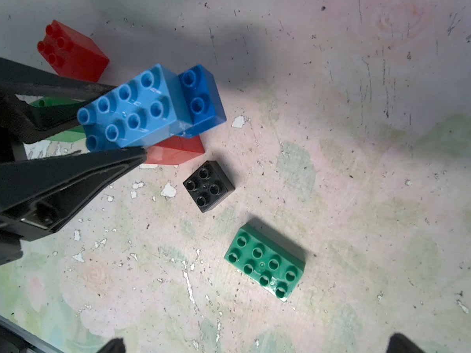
- Counting objects from the left edge of the photo, would the long light blue lego brick located at (131, 113) be counted before the black square brick located at (207, 184)?
Options: no | yes
- yes
- With pixel x growing to the right, is the x of the green long brick located at (263, 268) minus the x of the long light blue lego brick located at (131, 113) positive or negative?
Options: negative | positive
- positive
